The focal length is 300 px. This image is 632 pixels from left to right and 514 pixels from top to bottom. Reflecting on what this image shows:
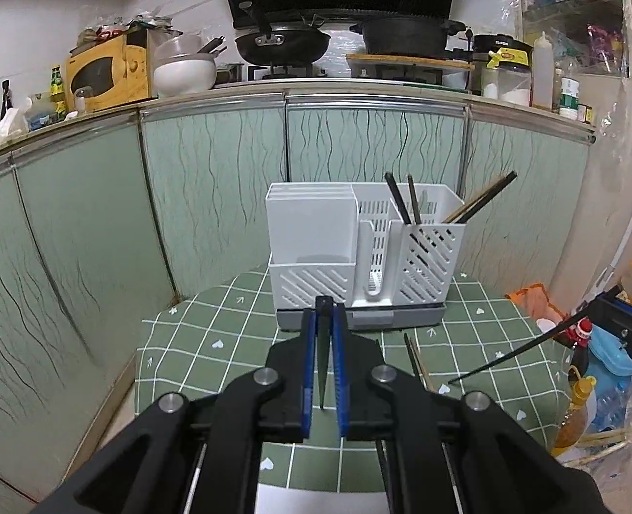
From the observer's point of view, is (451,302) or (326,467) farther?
(451,302)

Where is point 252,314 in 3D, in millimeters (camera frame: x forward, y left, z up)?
(441, 95, -86)

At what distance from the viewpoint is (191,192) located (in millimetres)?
817

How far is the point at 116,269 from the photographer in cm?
71.3

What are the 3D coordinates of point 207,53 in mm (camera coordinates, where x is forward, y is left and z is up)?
(653, 301, 554)

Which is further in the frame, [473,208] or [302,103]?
[302,103]

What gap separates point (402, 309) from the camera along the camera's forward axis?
393 mm

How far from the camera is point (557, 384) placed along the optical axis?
291 millimetres

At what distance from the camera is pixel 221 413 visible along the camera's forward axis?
0.204ft

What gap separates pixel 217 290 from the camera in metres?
0.483

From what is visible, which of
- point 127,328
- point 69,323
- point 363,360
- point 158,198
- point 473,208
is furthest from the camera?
point 158,198

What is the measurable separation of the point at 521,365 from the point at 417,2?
123.0 cm

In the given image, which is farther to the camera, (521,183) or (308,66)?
(308,66)

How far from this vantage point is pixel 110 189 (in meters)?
0.657

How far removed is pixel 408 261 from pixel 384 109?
45.8cm

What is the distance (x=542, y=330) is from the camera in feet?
2.131

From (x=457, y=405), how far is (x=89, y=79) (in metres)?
1.367

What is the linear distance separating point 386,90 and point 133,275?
86.4 cm

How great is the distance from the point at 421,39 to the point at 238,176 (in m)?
0.697

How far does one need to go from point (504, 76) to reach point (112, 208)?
114.1cm

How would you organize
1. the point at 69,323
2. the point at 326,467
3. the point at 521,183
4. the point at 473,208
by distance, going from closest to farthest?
the point at 326,467 < the point at 473,208 < the point at 69,323 < the point at 521,183

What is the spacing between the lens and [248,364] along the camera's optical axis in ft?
1.179

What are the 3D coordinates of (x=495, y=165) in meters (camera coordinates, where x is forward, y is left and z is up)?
(0.651, -0.461, 0.230)
